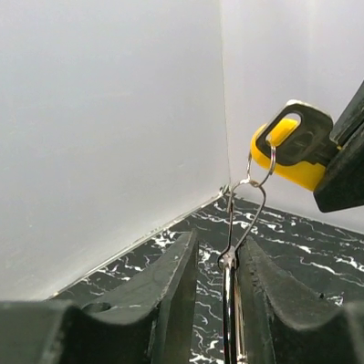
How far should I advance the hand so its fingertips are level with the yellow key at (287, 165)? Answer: Something like 1.3 cm.
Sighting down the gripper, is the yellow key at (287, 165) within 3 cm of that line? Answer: no
